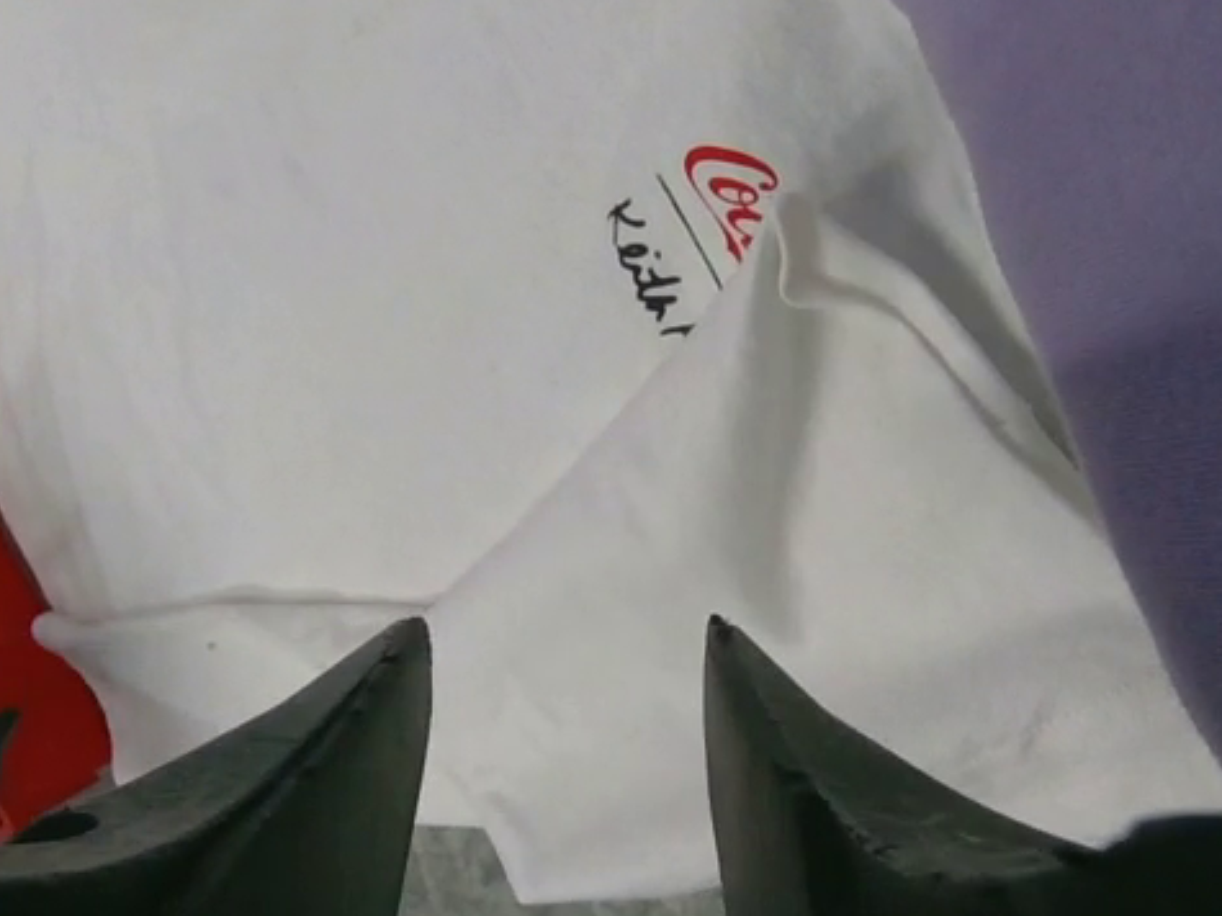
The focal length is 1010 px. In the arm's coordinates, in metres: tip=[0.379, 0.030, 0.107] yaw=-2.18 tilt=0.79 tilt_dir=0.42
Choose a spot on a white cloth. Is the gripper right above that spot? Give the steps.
White cloth: at (289, 227)
Going straight down, the gripper lands at: (869, 444)
Error right in the image ~ -0.197 m
Error up in the image ~ 0.018 m
Image right, in the arm's axes = (cos(yaw), sin(yaw)) = (cos(-2.18), sin(-2.18)) = (-0.572, -0.820)
Image up, in the arm's axes = (-sin(yaw), cos(yaw)) = (0.820, -0.572)
Move = error right * image right + error up * image up = -0.197 * (-0.572, -0.820) + 0.018 * (0.820, -0.572) = (0.127, 0.151) m
New position = tip + move = (0.379, 0.030) + (0.127, 0.151) = (0.506, 0.181) m
Distance to move = sqrt(0.127**2 + 0.151**2) = 0.197 m
Lined up (within 0.02 m)? 0.197 >= 0.02, so no
